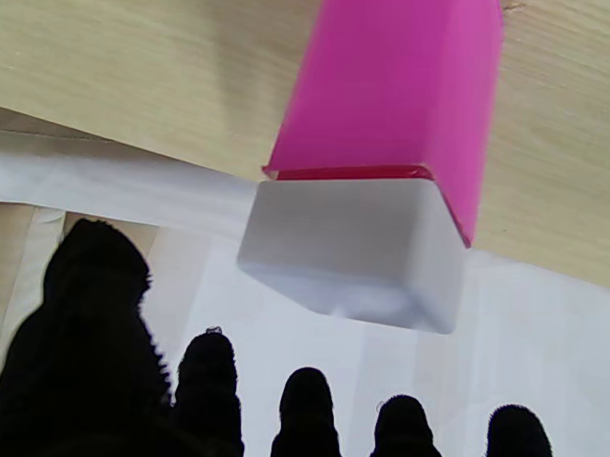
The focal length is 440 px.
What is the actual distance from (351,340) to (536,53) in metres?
0.241

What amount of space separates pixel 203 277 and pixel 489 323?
0.251 metres

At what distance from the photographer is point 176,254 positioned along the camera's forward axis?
0.377 meters

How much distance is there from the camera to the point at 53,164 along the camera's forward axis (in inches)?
16.54

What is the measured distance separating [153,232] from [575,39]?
12.96 inches

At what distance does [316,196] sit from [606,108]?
196 millimetres

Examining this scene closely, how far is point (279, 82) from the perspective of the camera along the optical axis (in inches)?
10.69

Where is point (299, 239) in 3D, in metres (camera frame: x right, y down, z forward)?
(-0.002, 0.003, 0.124)

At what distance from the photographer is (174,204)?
0.398m

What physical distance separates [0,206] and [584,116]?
46.7 cm

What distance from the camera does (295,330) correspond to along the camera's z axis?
35.6cm

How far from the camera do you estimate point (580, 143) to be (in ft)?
0.855

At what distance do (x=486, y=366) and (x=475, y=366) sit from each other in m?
0.010

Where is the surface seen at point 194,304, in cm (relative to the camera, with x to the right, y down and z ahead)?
(-9.1, 6.3, 36.0)

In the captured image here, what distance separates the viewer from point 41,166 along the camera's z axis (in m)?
0.420

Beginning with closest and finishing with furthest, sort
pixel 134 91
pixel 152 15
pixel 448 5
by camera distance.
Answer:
pixel 448 5 → pixel 152 15 → pixel 134 91

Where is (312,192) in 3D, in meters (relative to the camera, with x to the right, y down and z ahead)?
(0.002, -0.010, 0.128)

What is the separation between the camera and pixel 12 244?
1.268 feet

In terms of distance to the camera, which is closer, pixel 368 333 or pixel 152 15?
pixel 152 15

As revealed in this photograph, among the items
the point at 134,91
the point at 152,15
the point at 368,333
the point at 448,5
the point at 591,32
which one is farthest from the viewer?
the point at 368,333

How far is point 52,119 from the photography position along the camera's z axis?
1.277 feet

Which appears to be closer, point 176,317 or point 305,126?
point 305,126

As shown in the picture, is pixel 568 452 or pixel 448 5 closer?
pixel 448 5
